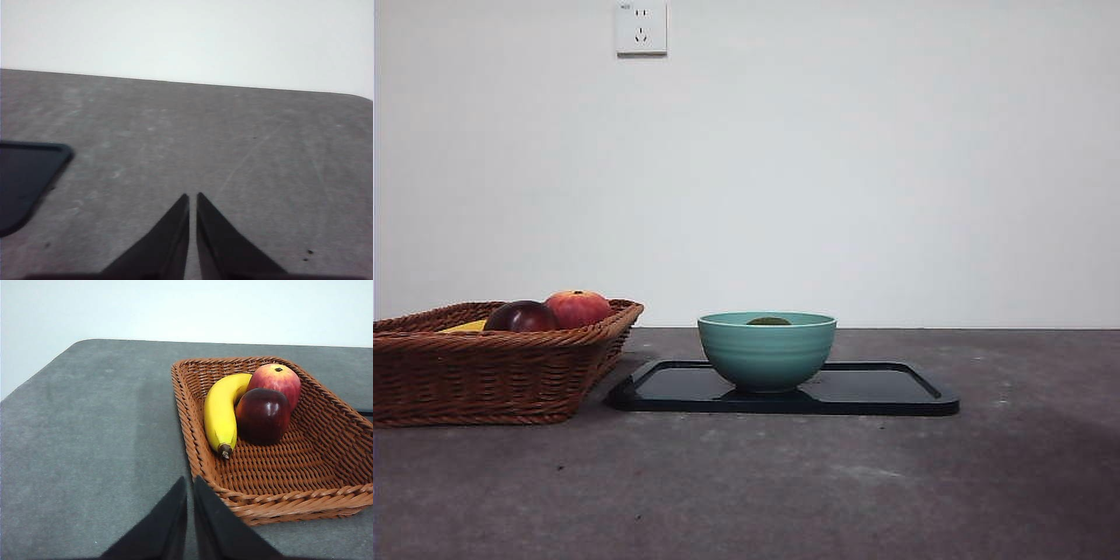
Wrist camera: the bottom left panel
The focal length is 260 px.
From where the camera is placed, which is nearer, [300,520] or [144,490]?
[300,520]

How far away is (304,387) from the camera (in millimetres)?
383

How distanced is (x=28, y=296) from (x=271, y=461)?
71.3cm

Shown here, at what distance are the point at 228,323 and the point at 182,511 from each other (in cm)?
70.1

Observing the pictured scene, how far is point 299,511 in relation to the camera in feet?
0.669

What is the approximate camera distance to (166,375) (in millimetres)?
540

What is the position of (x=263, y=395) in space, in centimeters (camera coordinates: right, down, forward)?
(8.6, -2.9, 31.2)

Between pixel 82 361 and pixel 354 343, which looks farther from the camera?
pixel 354 343

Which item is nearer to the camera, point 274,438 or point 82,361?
point 274,438

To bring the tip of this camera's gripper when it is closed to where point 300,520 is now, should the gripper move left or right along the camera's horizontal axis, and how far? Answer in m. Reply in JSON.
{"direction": "right", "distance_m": 0.102}

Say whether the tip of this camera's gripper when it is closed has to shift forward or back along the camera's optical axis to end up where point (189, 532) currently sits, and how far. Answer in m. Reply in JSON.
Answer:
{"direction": "forward", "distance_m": 0.116}

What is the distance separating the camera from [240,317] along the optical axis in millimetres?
716

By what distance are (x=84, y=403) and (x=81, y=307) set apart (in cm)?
38.2

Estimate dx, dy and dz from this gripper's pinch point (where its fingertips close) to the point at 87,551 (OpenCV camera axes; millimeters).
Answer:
(-88, 80, 100)

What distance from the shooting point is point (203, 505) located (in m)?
0.094

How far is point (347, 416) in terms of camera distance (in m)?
0.302

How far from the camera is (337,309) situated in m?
0.703

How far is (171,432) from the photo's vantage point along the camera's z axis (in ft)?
1.219

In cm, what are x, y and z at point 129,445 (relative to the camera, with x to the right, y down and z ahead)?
(-8.0, 3.3, 34.3)

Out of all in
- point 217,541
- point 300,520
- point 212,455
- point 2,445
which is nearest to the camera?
point 217,541

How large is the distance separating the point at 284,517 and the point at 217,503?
17.4 centimetres

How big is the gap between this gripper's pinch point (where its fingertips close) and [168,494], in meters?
0.023

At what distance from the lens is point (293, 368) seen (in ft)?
1.361

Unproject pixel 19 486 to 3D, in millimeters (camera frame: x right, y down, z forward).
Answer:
(-180, 70, 281)

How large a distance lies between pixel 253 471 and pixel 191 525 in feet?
0.318

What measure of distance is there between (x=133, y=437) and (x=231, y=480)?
14.8 centimetres

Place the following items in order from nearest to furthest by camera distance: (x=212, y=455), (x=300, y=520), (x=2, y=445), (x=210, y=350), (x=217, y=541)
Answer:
(x=217, y=541)
(x=300, y=520)
(x=212, y=455)
(x=2, y=445)
(x=210, y=350)
